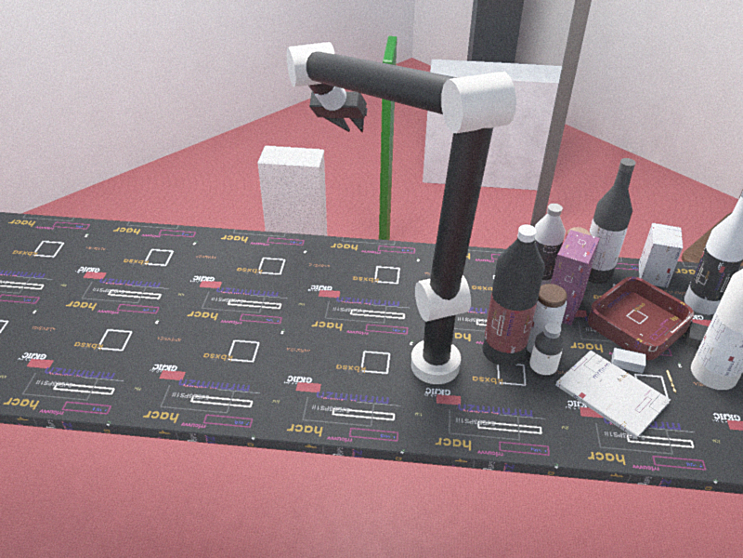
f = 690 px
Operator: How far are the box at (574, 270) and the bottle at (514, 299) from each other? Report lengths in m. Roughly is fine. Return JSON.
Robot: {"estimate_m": 0.2}
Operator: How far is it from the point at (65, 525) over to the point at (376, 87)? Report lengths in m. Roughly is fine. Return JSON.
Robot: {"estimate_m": 1.8}
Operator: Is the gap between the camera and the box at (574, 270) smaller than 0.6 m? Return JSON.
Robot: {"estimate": false}
